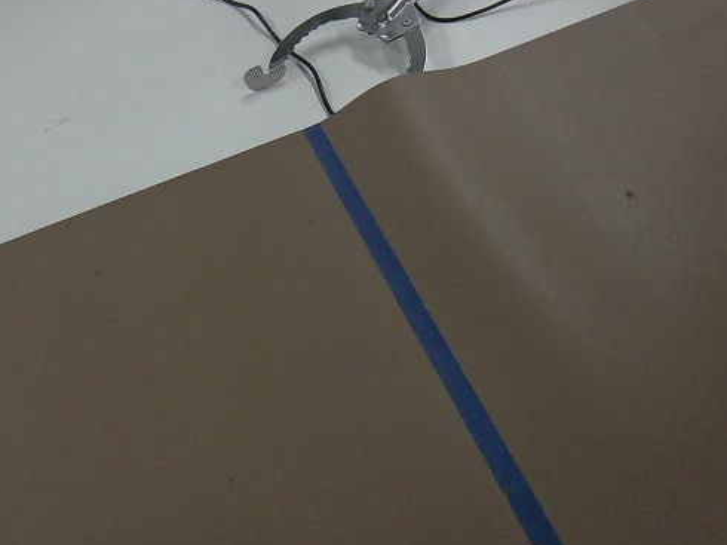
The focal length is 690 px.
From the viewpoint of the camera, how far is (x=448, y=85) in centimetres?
38.1

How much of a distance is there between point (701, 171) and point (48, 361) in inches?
12.71

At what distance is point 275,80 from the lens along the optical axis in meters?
0.540

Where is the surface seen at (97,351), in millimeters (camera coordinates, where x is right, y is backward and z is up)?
(-122, -315, -36)

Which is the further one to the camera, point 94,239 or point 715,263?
point 94,239

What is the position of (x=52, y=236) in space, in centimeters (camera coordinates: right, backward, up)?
(-16.0, -35.0, 1.8)

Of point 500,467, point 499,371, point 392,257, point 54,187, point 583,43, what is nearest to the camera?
point 500,467

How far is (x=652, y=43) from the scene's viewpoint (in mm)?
387

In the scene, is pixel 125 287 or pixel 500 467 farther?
pixel 125 287

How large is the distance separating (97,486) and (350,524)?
106mm

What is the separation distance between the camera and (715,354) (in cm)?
29.1

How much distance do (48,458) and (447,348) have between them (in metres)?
0.176

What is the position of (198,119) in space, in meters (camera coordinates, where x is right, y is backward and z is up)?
(-0.129, -0.530, 0.119)

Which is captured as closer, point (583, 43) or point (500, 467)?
point (500, 467)

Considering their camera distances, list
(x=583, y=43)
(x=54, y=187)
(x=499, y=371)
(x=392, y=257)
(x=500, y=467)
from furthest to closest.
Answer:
(x=54, y=187)
(x=583, y=43)
(x=392, y=257)
(x=499, y=371)
(x=500, y=467)

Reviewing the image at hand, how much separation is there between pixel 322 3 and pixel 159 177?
22.1 cm

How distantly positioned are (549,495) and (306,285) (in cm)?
13.7

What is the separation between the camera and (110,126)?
0.532m

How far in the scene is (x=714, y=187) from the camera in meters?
0.334

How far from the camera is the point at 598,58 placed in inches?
15.14

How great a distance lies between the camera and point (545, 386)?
28.9 centimetres

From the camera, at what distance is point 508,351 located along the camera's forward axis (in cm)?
29.9

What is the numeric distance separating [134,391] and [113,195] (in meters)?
0.234
